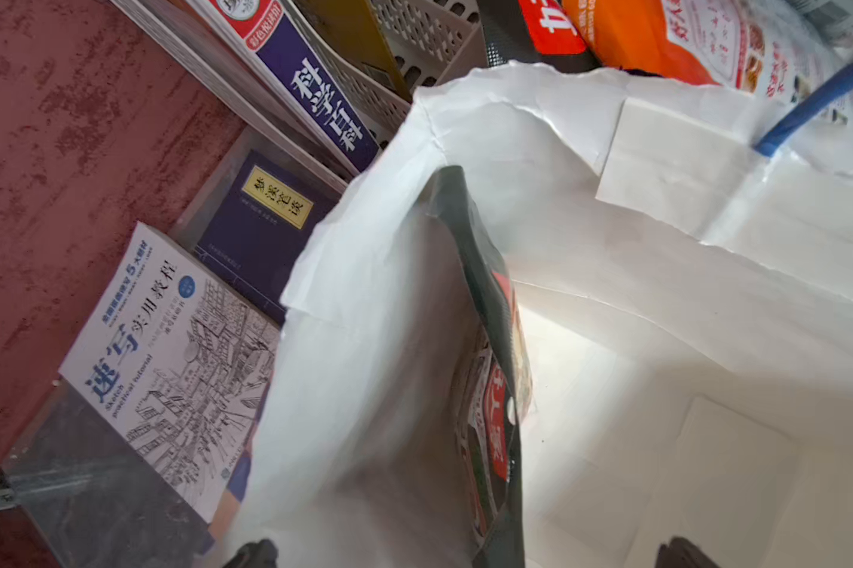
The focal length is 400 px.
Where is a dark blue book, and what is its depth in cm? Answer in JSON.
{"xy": [257, 234], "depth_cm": 43.8}
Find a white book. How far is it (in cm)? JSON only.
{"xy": [169, 361], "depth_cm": 43.2}
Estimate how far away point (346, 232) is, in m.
0.132
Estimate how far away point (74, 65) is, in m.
0.346
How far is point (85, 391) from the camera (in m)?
0.449
